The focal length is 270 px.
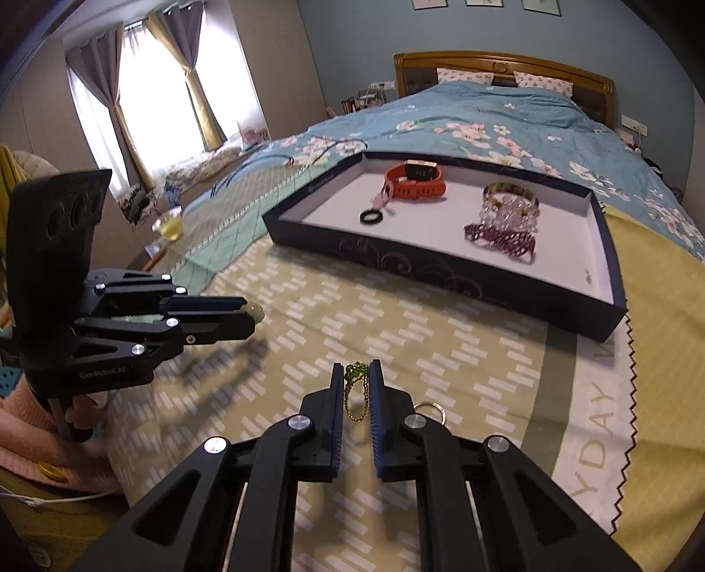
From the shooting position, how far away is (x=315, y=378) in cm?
15.0

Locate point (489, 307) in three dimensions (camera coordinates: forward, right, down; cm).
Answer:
(15.8, 8.7, 0.2)

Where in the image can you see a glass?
[169,224]

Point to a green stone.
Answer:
[354, 372]

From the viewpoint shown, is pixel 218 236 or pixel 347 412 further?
pixel 218 236

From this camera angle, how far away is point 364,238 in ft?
0.601

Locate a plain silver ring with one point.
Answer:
[432,411]

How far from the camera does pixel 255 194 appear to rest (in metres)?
0.380

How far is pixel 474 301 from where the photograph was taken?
0.163 meters

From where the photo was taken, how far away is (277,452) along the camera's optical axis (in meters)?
0.065

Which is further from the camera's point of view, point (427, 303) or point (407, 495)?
point (427, 303)

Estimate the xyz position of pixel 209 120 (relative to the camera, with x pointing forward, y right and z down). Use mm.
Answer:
(1761, -1298, -1660)

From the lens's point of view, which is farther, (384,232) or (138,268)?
(138,268)

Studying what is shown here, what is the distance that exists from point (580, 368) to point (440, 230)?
157 millimetres

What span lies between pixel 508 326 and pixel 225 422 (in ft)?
0.590

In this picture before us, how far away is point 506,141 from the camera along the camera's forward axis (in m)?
0.583

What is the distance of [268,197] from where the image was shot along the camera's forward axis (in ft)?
1.159

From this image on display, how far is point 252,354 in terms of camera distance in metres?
0.170

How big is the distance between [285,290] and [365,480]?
0.149 m

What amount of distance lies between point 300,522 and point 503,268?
6.66 inches
